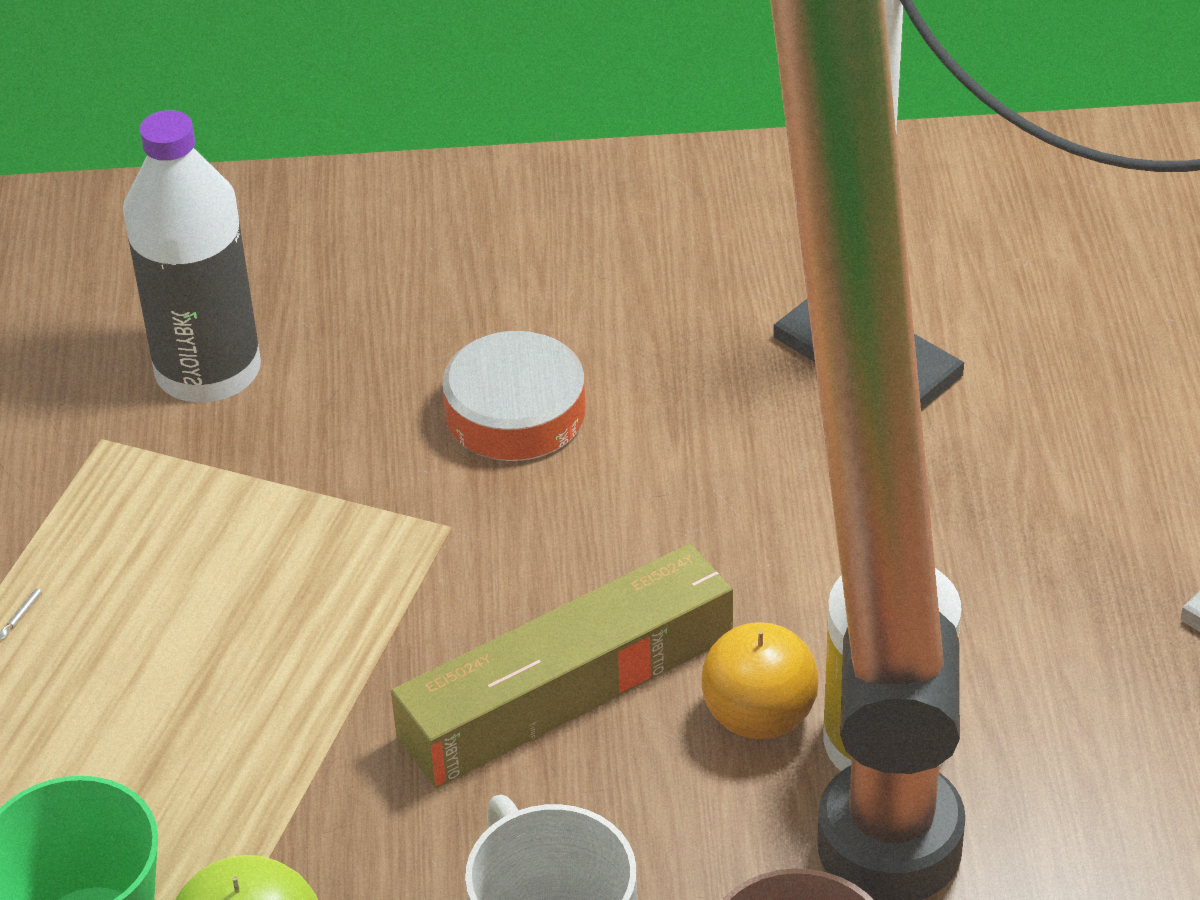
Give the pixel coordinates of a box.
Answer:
(561, 664)

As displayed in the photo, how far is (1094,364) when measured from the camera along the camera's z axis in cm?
176.2

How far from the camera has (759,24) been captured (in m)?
3.162

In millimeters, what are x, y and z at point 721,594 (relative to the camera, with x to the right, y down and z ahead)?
(67, 80, 1582)

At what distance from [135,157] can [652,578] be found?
157.6 cm

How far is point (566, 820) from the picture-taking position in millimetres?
1412

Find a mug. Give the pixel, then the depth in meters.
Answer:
(549, 856), 1.434 meters

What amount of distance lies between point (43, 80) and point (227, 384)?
1.468 m

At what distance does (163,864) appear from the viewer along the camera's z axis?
1.512 m

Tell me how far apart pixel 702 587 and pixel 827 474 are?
154 mm

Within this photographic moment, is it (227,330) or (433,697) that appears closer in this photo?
(433,697)

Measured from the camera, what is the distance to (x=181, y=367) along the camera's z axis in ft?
5.718

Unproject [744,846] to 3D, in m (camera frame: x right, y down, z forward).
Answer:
(0.076, 0.208, 1.511)

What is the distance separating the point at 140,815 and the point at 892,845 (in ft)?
1.252

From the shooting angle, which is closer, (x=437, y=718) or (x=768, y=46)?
(x=437, y=718)

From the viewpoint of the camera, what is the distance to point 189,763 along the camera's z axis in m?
1.560

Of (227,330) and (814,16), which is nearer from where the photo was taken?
(814,16)

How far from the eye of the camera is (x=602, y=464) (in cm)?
171.4

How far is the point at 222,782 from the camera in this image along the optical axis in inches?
61.03
